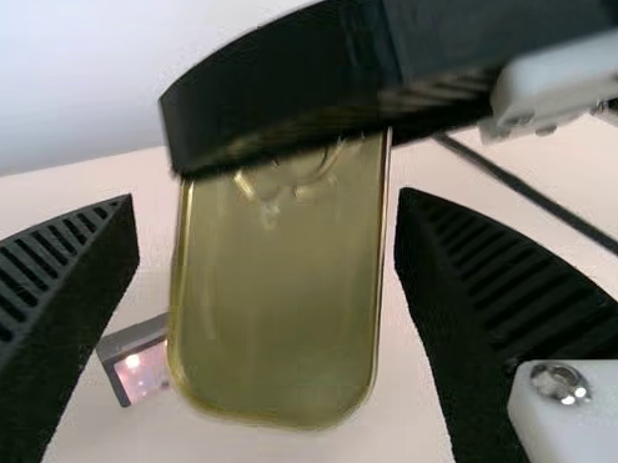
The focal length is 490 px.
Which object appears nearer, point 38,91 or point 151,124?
point 38,91

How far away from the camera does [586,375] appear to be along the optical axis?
69mm

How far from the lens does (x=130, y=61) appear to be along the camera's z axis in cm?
46.0

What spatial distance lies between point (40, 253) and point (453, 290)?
0.085 meters

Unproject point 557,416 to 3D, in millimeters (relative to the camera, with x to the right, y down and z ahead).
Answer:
(32, 24, 65)

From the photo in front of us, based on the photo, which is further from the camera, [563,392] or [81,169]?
[81,169]

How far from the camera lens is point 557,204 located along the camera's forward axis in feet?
1.636

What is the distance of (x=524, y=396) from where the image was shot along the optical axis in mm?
68

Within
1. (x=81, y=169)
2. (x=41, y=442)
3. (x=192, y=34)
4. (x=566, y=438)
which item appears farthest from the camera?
(x=192, y=34)

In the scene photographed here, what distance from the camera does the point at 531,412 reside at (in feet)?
0.219

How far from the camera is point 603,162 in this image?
590 millimetres

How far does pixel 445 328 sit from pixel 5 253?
0.304 feet

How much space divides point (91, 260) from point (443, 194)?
1.367 feet

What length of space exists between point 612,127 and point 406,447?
612 mm

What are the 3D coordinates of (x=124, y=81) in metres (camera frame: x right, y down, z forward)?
(-0.183, -0.148, 0.467)

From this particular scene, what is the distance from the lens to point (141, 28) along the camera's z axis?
1.469 feet

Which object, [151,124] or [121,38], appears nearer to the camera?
[121,38]

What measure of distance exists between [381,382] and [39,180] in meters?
0.321

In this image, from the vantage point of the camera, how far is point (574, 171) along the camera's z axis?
562mm

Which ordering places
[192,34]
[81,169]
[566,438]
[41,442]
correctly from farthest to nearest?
[192,34], [81,169], [41,442], [566,438]

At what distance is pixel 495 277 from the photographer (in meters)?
0.095

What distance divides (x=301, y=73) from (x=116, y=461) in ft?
0.766

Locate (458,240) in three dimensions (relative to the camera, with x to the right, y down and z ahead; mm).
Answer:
(32, 2, 106)
